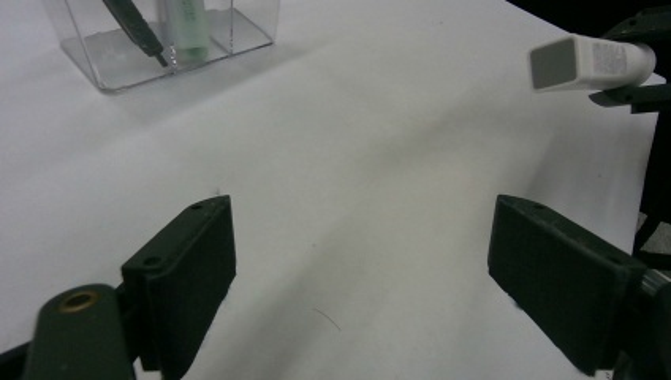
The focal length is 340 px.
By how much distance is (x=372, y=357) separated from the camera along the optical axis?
13.9cm

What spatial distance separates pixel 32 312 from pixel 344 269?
11.9cm

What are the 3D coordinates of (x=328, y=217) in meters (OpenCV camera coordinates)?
(-0.003, 0.015, 0.176)

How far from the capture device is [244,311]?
0.14 metres

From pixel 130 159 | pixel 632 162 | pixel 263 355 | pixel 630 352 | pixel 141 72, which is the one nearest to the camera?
pixel 630 352

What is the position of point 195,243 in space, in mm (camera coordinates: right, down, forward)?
(-30, 12, 74)

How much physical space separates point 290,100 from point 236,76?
4.0 cm

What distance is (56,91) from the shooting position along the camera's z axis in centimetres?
18.5

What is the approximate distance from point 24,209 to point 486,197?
23.6 cm

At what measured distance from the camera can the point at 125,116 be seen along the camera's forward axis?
0.606ft

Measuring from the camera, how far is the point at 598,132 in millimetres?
293

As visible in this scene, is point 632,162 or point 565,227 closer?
point 565,227

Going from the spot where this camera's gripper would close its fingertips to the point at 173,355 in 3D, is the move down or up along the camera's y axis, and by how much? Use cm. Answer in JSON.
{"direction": "down", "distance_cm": 2.6}

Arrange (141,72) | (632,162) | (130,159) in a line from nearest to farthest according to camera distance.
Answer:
(130,159) → (141,72) → (632,162)

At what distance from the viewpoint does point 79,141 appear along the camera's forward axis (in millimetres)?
169

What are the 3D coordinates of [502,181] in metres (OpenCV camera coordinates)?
(0.111, -0.005, 0.226)

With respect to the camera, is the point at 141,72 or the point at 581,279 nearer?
the point at 581,279

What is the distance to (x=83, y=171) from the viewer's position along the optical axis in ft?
0.52

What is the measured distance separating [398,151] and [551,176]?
0.12 metres

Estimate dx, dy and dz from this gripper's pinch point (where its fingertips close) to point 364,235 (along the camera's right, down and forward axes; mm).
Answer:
(5, 17, 63)

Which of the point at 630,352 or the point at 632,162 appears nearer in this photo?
the point at 630,352

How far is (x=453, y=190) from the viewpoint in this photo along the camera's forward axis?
0.21m

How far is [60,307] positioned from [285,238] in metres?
0.11

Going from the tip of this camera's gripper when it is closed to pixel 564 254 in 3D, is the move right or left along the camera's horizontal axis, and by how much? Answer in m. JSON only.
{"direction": "right", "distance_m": 0.039}

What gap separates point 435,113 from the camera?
0.837ft

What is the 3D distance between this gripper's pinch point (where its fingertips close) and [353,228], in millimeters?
65

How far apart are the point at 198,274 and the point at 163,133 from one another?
13.4cm
